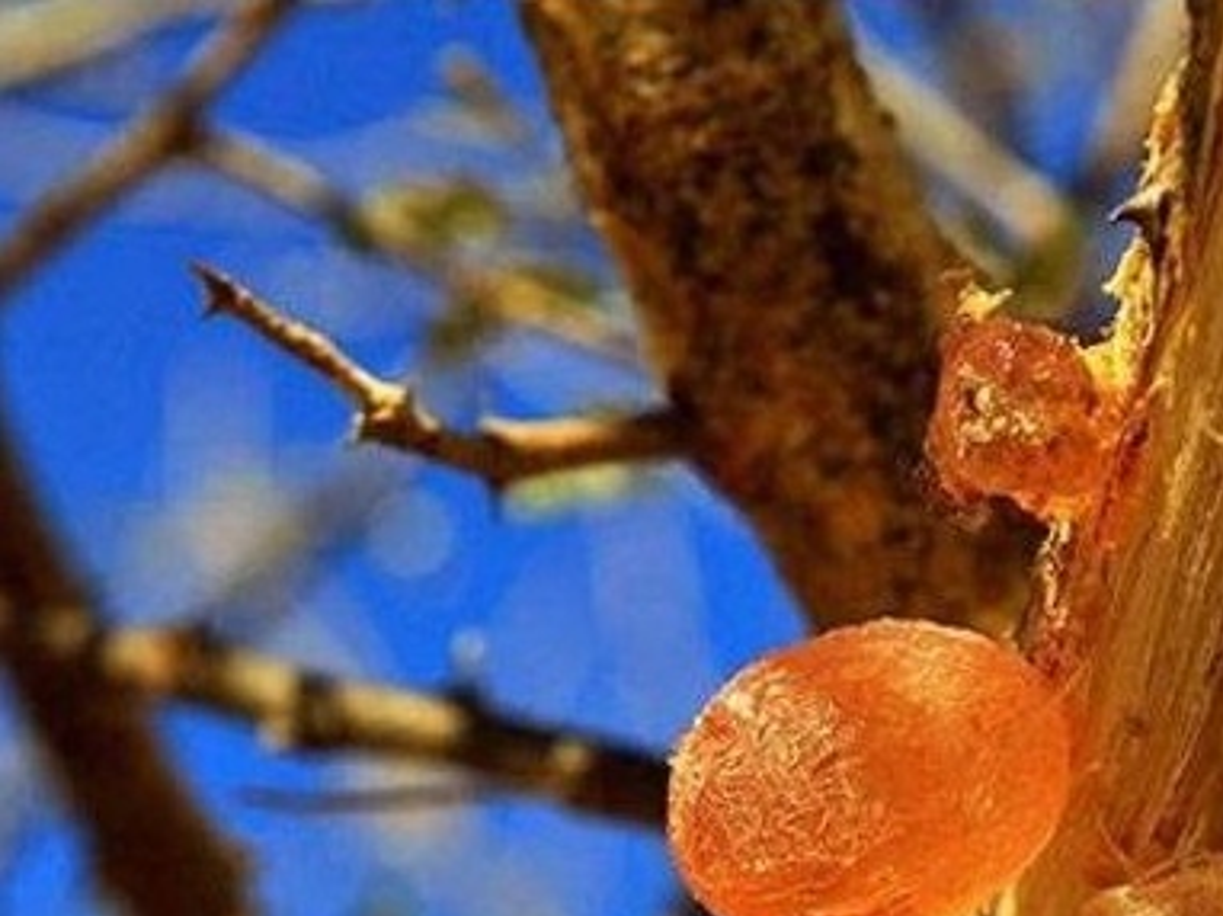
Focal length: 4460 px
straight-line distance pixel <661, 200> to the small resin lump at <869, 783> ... 108 mm
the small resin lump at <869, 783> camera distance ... 324 mm
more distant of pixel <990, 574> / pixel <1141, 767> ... pixel <990, 574>
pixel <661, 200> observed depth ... 414 mm
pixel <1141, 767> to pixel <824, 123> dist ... 102 mm
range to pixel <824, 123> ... 416 mm
